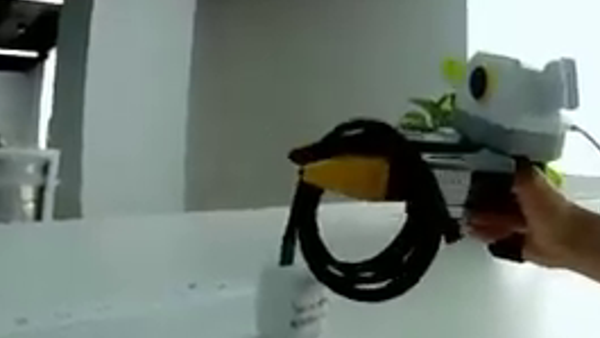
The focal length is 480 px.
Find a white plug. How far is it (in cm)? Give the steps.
Pixel: (288, 293)
Edges: (256, 309), (324, 309)
Size in pixels = 324 - 256 = 68 px
Actual size: about 4.3 cm
Distance = focal length * actual size / size in pixels = 480 * 4.3 / 68 = 30.4 cm
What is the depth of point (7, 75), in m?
4.431
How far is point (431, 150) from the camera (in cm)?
31.4
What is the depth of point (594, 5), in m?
1.861
